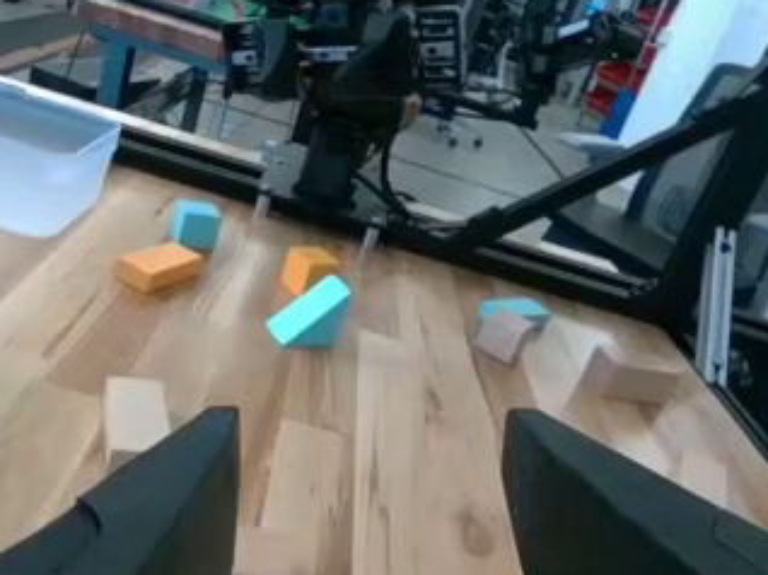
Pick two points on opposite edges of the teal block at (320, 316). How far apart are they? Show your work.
Real size ≈ 5.5 cm
Endpoints: (283, 345), (348, 295)
Size in pixels = √((348 - 283)² + (345 - 295)²) = 82 px
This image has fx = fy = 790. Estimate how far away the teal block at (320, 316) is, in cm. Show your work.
Distance from the camera = focal length × real size / size in pixels = 790 × 5.5 / 82 = 53.0 cm
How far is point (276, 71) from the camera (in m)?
0.629
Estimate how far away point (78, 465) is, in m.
0.357
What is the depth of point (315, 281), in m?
0.586
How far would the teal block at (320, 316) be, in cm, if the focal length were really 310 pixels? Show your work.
Distance from the camera = focal length × real size / size in pixels = 310 × 5.5 / 82 = 20.8 cm
